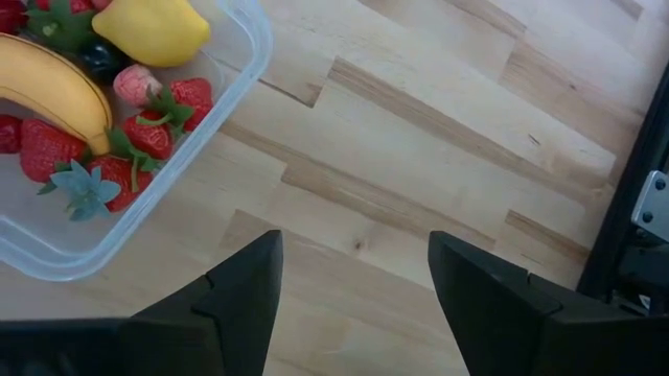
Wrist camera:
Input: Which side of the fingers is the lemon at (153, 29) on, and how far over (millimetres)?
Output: 112 mm left
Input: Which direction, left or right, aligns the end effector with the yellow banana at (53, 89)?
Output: Left
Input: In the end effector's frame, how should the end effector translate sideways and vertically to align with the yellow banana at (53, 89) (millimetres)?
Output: 163 mm left and 42 mm up
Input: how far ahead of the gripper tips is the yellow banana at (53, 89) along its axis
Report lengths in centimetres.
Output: About 9.4 cm
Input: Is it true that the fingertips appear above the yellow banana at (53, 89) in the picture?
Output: No
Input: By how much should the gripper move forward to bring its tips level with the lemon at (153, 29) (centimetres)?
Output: About 11.3 cm
